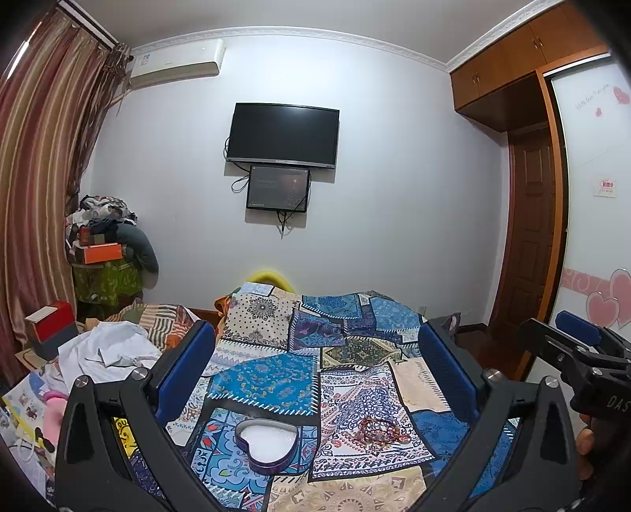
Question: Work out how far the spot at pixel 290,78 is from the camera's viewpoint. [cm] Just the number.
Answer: 145

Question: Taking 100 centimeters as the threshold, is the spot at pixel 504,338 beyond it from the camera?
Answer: yep

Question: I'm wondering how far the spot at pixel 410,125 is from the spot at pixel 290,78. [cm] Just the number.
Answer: 99

